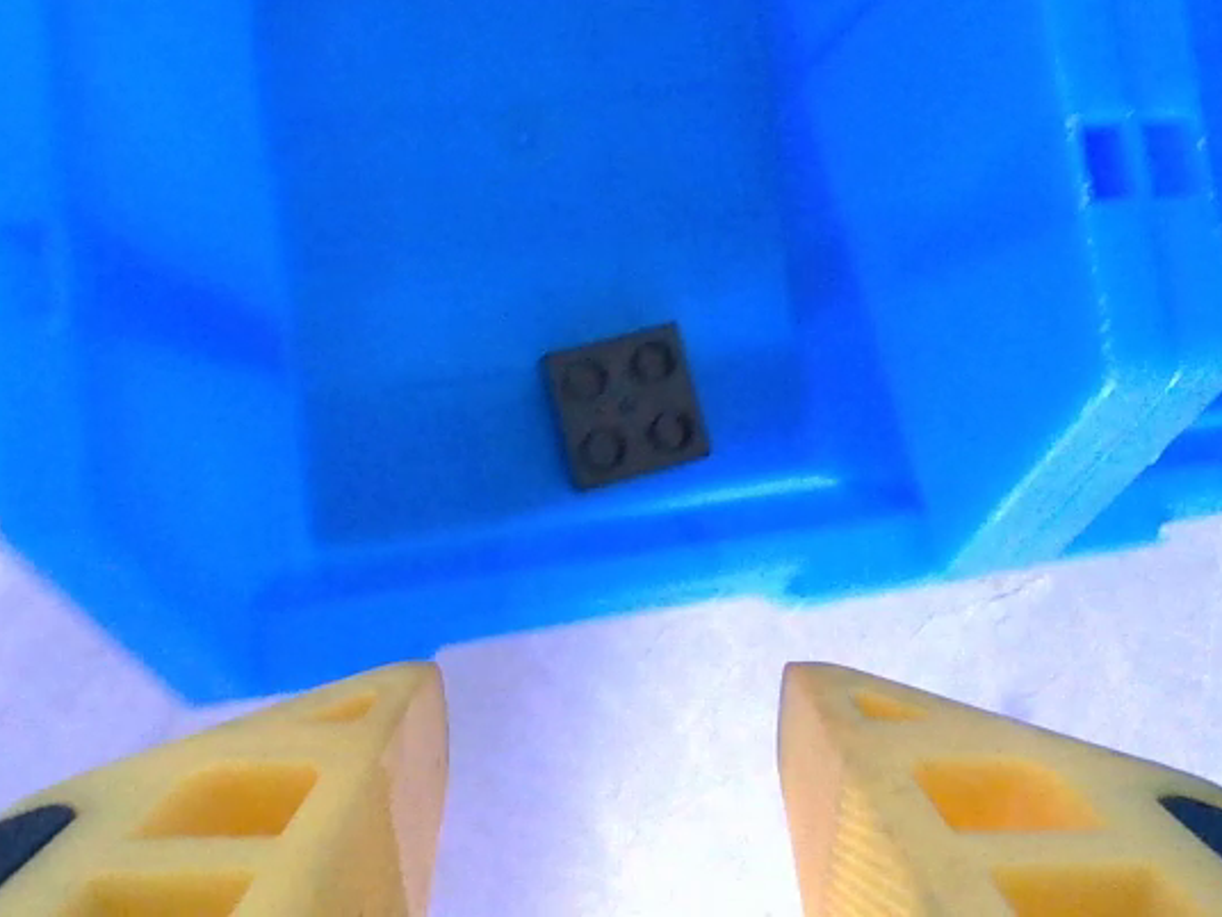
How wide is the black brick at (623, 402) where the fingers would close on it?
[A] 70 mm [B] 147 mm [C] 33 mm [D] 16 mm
[C]
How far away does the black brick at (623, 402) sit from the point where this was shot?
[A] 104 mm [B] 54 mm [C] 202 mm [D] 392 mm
[C]
